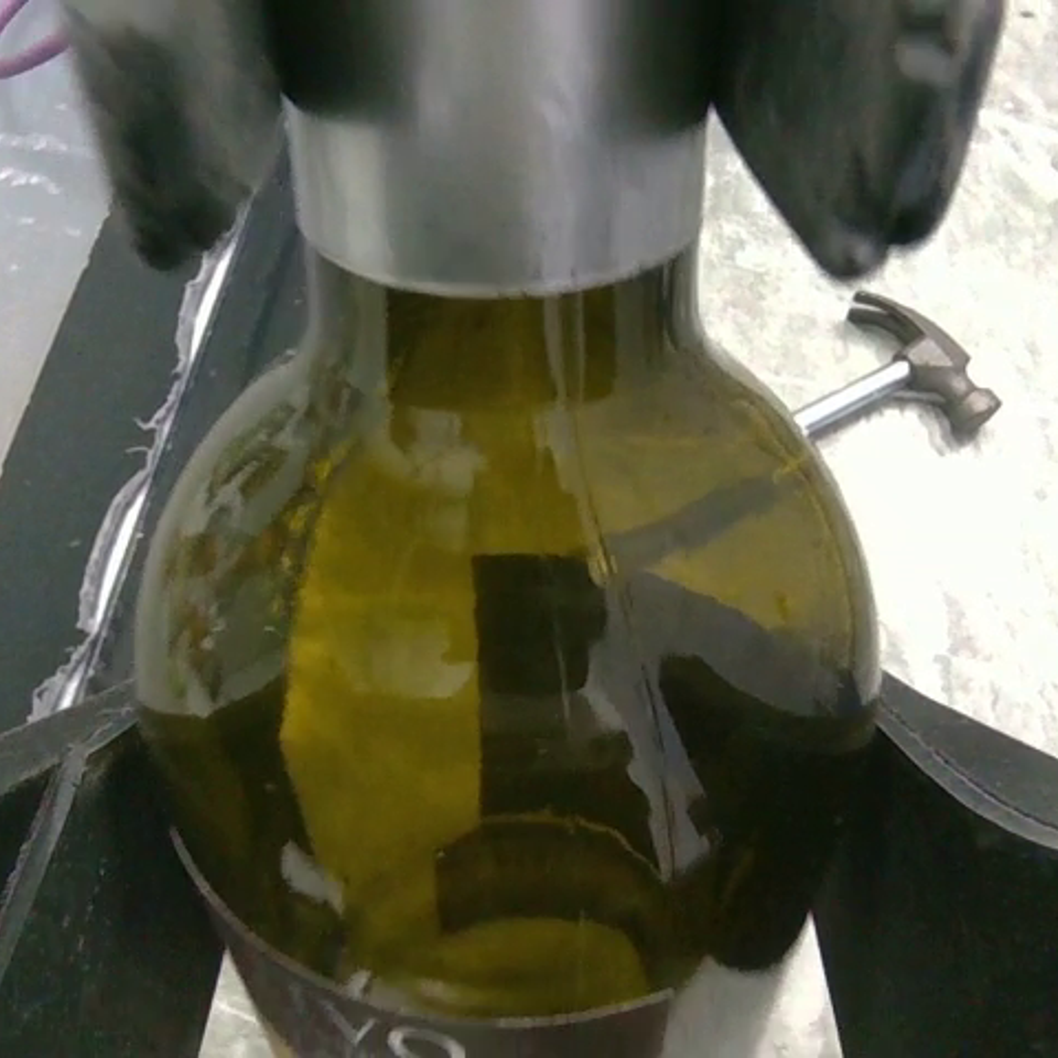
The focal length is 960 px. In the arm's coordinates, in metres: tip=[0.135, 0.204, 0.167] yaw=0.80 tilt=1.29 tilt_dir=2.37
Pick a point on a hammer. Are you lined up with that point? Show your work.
Hammer: at (924, 375)
Where the gripper would land if lowered vertically: (524, 644)
Error right in the picture ≈ 0.137 m
Error up in the picture ≈ 0.147 m
Picture right, in the arm's axes = (cos(yaw), sin(yaw)) = (cos(0.80), sin(0.80)) = (0.697, 0.717)
Picture up, in the arm's axes = (-sin(yaw), cos(yaw)) = (-0.717, 0.697)
Move = error right × picture right + error up × picture up = 0.137 × (0.697, 0.717) + 0.147 × (-0.717, 0.697) = (-0.010, 0.201) m
Target = tip + move = (0.135, 0.204) + (-0.010, 0.201) = (0.125, 0.405) m
Length of the move = √((-0.010)² + 0.201²) = 0.201 m
Lined up (within 0.02 m)? 0.201 ≥ 0.02, so no
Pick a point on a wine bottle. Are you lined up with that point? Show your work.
Wine bottle: at (508, 673)
Where the gripper would land if lowered vertically: (524, 644)
Error right in the picture ≈ 0.002 m
Error up in the picture ≈ -0.025 m
Picture right, in the arm's axes = (cos(yaw), sin(yaw)) = (cos(0.80), sin(0.80)) = (0.697, 0.717)
Picture up, in the arm's axes = (-sin(yaw), cos(yaw)) = (-0.717, 0.697)
Move = error right × picture right + error up × picture up = 0.002 × (0.697, 0.717) + (-0.025) × (-0.717, 0.697) = (0.019, -0.016) m
Target = tip + move = (0.135, 0.204) + (0.019, -0.016) = (0.154, 0.188) m
Length of the move = √(0.019² + (-0.016)²) = 0.025 m
Lined up (within 0.02 m)? 0.025 ≥ 0.02, so no
